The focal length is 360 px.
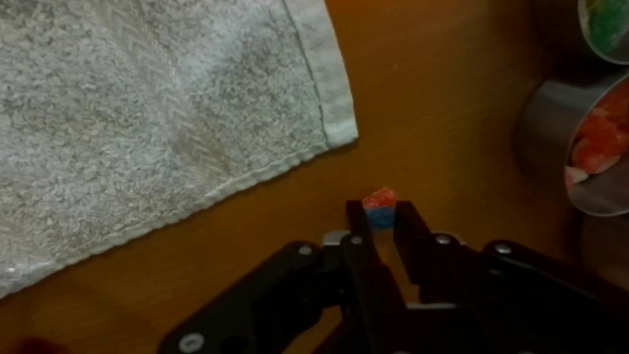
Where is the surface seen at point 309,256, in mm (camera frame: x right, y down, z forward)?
(-3, 25, 116)

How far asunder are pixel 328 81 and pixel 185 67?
57mm

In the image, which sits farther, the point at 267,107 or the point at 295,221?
the point at 295,221

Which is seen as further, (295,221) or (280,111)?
(295,221)

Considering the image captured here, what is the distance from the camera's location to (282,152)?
16.1 cm

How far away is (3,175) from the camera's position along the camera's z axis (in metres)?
0.144

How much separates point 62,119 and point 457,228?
19.3 cm

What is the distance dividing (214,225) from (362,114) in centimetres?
8.7

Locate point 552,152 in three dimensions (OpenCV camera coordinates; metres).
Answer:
(0.105, -0.012, 0.161)

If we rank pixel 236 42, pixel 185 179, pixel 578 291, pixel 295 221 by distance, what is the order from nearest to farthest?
pixel 578 291 < pixel 236 42 < pixel 185 179 < pixel 295 221

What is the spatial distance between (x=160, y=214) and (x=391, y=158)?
111 mm

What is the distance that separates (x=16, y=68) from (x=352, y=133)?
5.12 inches

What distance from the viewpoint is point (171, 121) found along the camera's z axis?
0.481ft

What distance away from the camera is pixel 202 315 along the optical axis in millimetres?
90

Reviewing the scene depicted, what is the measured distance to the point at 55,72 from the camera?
0.132m

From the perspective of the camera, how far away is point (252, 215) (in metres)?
0.173

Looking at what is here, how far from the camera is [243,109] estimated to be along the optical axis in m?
0.151

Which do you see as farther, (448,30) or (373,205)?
(373,205)

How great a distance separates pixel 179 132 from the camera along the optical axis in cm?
14.9

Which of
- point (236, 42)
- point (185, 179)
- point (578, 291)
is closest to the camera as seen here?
point (578, 291)

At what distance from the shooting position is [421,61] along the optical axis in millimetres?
159

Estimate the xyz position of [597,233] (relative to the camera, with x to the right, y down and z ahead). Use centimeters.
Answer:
(15.0, 2.9, 19.4)

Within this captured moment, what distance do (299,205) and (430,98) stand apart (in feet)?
0.262
